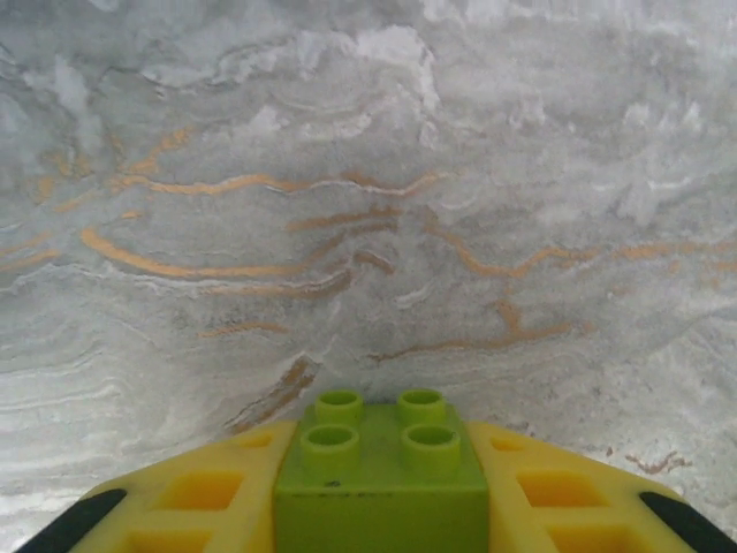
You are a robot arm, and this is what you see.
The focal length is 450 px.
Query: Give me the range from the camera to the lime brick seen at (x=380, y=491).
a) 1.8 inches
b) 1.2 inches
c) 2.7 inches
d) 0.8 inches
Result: c)
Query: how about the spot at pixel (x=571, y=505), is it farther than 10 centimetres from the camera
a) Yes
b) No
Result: b)
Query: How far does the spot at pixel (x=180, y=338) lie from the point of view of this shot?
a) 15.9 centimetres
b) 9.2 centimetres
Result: b)
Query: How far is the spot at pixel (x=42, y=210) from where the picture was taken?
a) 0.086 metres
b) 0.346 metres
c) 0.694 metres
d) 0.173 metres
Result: a)
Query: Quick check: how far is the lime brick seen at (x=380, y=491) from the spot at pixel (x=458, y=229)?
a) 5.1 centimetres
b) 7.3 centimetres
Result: a)
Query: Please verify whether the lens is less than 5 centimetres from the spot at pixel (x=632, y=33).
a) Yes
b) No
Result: b)
